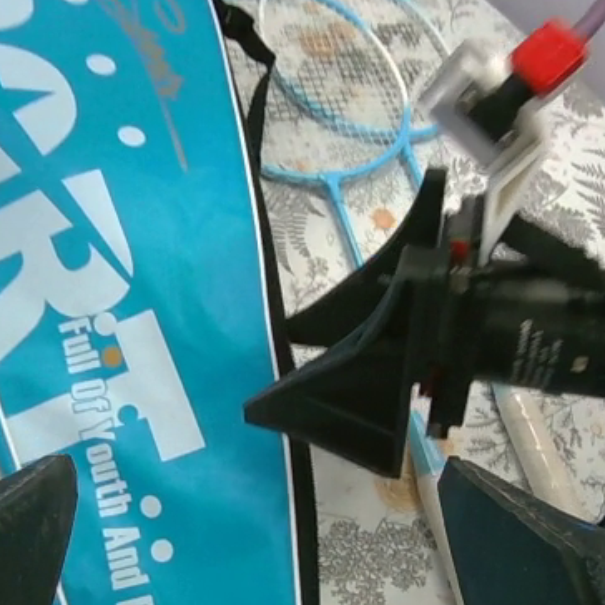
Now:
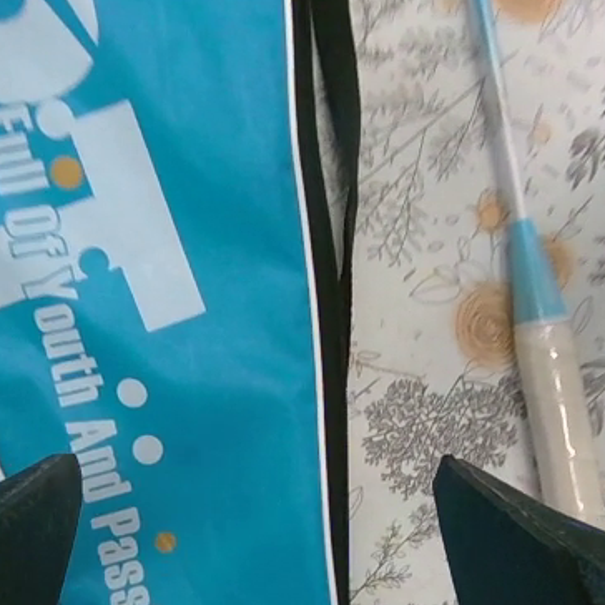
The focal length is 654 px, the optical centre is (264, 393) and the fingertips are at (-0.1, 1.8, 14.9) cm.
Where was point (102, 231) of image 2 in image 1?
[134, 394]
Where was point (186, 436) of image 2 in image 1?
[191, 539]
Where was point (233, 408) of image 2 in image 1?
[223, 518]
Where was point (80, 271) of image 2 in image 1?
[118, 421]
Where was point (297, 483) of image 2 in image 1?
[270, 579]
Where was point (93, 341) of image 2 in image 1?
[125, 469]
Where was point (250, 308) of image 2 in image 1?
[237, 442]
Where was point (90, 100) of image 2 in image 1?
[127, 310]
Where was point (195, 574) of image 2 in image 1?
out of view
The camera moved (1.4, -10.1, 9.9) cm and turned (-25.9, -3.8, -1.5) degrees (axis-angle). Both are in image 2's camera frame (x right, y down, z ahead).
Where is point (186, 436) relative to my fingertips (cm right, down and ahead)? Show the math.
Match in image 1: (191, 539)
Lens distortion: small
Without the rotation = (191, 539) rotated by (25.9, 3.8, 1.5) degrees = (235, 237)
Disparity in y = 237 - 436 = -199 px
Pixels from centre = 237 - 393 = -156 px
Depth = (focal length * move down - pixels from centre * move ahead) / disparity = (654 * (-10.1) - (-156) * 9.9) / (-199) = (-6605.4 - (-1544.4)) / (-199) = -5061 / (-199) = 25.4 cm
Right of the camera = (x - centre x) * depth / focal length = (186 - 264) * 25.4 / 654 = -3.0 cm
Down from the camera = (y - centre y) * depth / focal length = (436 - 393) * 25.4 / 654 = 1.7 cm
Offset = (right, down, depth) - fingertips = (-3.0, 1.7, 25.4) - (-0.1, 1.8, 14.9) = (-2.9, -0.1, 10.5) cm
Between the fingers? no
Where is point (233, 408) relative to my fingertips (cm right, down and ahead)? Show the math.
Match in image 1: (223, 518)
Lens distortion: small
Without the rotation = (223, 518) rotated by (25.9, 3.8, 1.5) degrees = (268, 216)
Disparity in y = 216 - 408 = -192 px
Pixels from centre = 216 - 393 = -177 px
Depth = (focal length * move down - pixels from centre * move ahead) / disparity = (654 * (-10.1) - (-177) * 9.9) / (-192) = (-6605.4 - (-1752.3)) / (-192) = -4853.1 / (-192) = 25.3 cm
Right of the camera = (x - centre x) * depth / focal length = (233 - 264) * 25.3 / 654 = -1.2 cm
Down from the camera = (y - centre y) * depth / focal length = (408 - 393) * 25.3 / 654 = 0.6 cm
Offset = (right, down, depth) - fingertips = (-1.2, 0.6, 25.3) - (-0.1, 1.8, 14.9) = (-1.1, -1.2, 10.4) cm
Between the fingers? no
